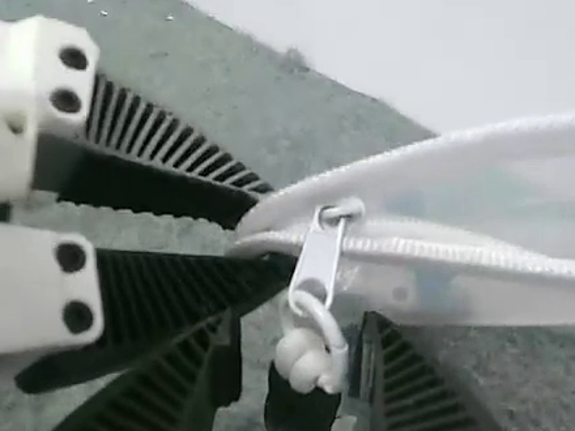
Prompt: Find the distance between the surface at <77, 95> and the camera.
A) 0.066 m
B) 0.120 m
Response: B) 0.120 m

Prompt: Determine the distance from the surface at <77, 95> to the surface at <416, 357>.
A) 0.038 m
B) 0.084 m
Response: B) 0.084 m

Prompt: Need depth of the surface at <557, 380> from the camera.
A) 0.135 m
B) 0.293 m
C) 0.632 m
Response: B) 0.293 m

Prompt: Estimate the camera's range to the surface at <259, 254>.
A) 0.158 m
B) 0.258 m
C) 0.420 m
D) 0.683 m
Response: A) 0.158 m

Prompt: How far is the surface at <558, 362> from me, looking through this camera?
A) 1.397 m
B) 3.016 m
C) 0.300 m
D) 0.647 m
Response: C) 0.300 m

